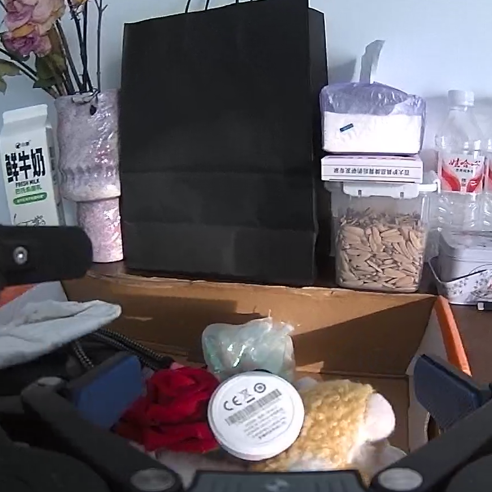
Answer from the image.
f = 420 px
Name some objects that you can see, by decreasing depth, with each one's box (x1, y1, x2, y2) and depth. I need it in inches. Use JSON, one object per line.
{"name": "clear plastic bottle", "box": [431, 90, 485, 229], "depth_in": 18.1}
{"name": "clear plastic food container", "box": [331, 182, 437, 292], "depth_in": 17.1}
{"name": "cardboard box", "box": [321, 155, 424, 183], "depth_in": 15.4}
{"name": "cardboard box", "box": [64, 267, 469, 451], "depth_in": 11.6}
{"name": "red fabric flower", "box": [115, 367, 219, 453], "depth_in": 6.8}
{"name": "yellow plush toy", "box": [251, 379, 404, 483], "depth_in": 6.7}
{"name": "white round device", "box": [208, 370, 304, 461], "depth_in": 6.6}

